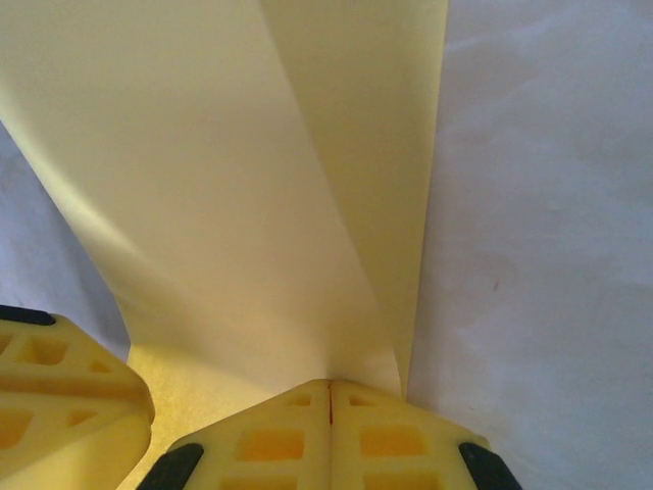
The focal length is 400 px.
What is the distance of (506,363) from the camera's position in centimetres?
7.0

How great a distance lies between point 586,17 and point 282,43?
0.167 feet

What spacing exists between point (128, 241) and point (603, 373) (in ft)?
0.410

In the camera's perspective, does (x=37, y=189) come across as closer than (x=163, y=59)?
No

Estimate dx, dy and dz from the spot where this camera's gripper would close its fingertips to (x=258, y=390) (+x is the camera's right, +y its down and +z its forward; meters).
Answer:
(-0.019, 0.003, 0.016)

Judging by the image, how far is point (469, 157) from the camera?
6.5 centimetres

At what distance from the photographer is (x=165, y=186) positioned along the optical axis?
0.109 m

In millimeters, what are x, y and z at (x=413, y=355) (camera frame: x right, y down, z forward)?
(17, 21, 80)

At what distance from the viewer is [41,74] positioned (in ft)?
0.395

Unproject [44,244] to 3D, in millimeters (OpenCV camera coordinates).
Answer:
(-115, -2, 162)

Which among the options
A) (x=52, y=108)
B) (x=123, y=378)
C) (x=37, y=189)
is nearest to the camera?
(x=123, y=378)

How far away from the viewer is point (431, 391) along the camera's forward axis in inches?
3.13

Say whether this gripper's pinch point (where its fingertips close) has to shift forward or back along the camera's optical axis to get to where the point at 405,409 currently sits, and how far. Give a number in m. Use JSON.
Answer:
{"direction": "back", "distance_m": 0.019}

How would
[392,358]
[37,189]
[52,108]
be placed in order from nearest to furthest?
[392,358] → [52,108] → [37,189]

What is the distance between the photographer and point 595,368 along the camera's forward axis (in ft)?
0.204

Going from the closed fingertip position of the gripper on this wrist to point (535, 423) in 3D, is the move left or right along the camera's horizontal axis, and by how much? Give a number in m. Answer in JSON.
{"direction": "right", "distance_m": 0.036}

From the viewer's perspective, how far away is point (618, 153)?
2.14 inches

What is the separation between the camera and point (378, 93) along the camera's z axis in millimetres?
70

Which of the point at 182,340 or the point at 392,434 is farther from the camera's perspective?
the point at 182,340

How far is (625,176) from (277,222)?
63mm

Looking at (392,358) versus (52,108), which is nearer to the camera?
(392,358)

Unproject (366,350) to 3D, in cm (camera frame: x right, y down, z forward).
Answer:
(0.9, 2.1, 8.5)

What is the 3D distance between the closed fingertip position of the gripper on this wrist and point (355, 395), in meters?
0.014

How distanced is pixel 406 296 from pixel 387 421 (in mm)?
23

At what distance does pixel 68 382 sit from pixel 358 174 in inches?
3.40

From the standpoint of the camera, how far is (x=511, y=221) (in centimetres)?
6.4
